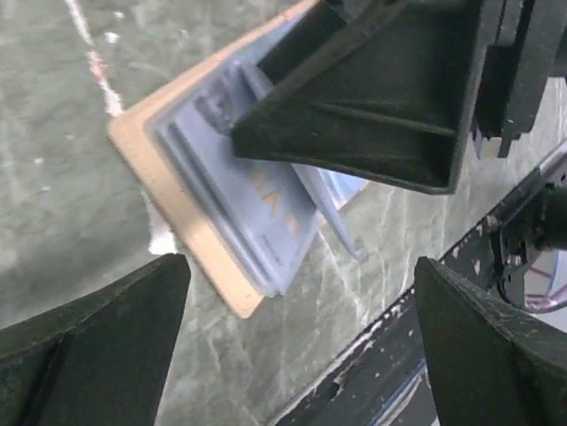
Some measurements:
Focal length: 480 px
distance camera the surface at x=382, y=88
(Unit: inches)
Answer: about 5.9 inches
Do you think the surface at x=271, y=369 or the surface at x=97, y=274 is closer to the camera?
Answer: the surface at x=97, y=274
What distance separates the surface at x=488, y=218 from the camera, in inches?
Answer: about 15.6 inches
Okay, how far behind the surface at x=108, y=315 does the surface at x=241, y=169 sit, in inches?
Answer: about 4.5 inches
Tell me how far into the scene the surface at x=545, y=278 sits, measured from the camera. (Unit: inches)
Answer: about 19.3 inches
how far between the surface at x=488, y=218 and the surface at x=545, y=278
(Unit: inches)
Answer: about 6.1 inches
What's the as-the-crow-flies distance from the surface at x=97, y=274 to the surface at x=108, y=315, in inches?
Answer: about 3.8 inches
